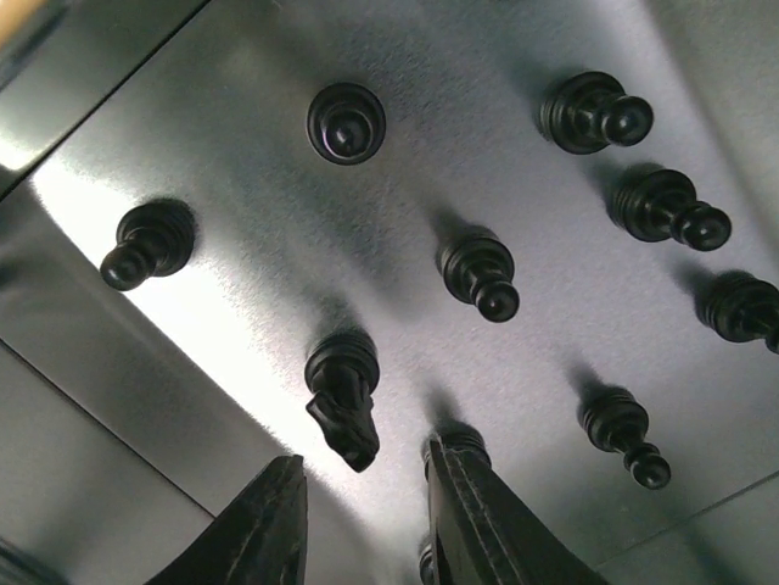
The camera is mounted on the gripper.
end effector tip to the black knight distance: 2 cm
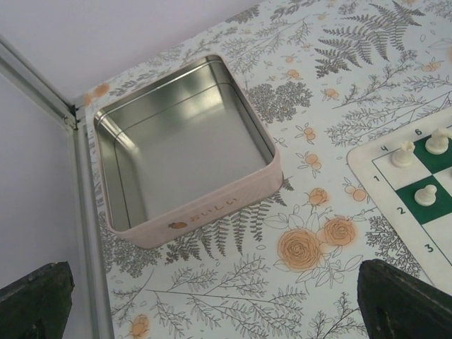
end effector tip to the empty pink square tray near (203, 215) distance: 22 cm
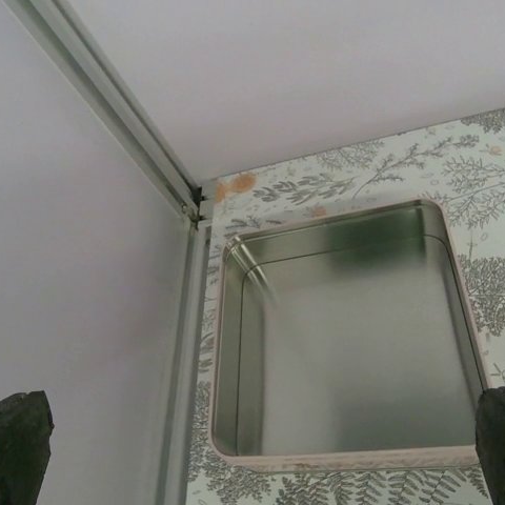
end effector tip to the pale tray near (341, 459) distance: 21 cm
